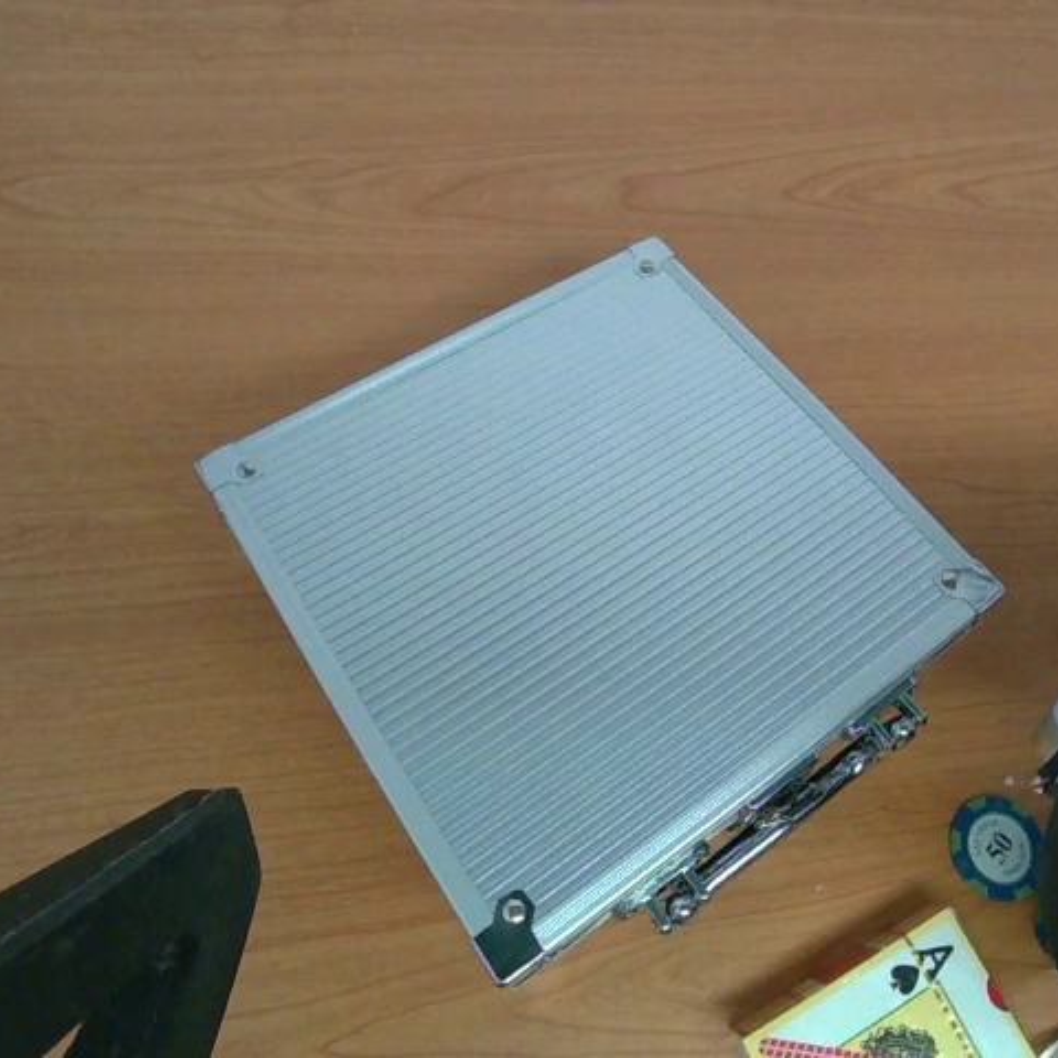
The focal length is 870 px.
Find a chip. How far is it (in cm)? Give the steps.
Location: (995, 836)
Endpoints: (996, 796), (996, 898)
Apparent size = 898 - 796 = 102 px
Actual size ≈ 3.9 cm
Distance = focal length × actual size / apparent size = 870 × 3.9 / 102 = 33.3 cm
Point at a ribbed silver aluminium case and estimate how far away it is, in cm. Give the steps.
Location: (589, 574)
Endpoints: (348, 726), (846, 429)
Apparent size = √((846 - 348)² + (726 - 429)²) = 580 px
Actual size ≈ 20.0 cm
Distance = focal length × actual size / apparent size = 870 × 20.0 / 580 = 30.0 cm
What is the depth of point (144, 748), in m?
0.322
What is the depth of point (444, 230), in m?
0.432
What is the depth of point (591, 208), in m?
0.448
